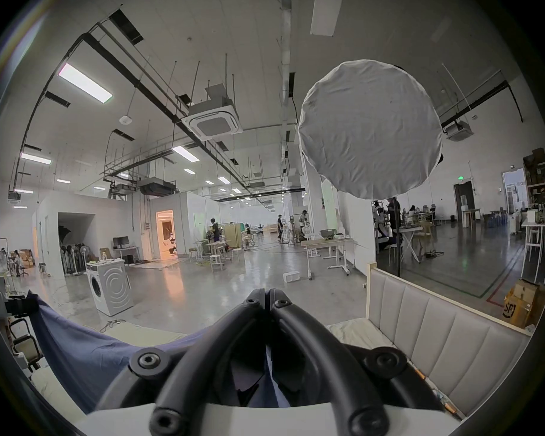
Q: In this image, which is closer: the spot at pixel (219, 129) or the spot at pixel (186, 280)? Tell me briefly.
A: the spot at pixel (219, 129)
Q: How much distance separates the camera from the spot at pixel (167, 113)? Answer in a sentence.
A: I'd say 2.58 m.
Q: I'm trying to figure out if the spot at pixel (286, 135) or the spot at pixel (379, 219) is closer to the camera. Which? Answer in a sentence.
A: Pretty sure it's the spot at pixel (379, 219).
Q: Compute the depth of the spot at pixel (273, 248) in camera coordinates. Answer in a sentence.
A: It's about 7.11 m away.
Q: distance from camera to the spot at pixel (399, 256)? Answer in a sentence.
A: It's about 1.11 m away.
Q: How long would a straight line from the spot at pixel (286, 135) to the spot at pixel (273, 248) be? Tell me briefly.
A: Just about 4.75 m.
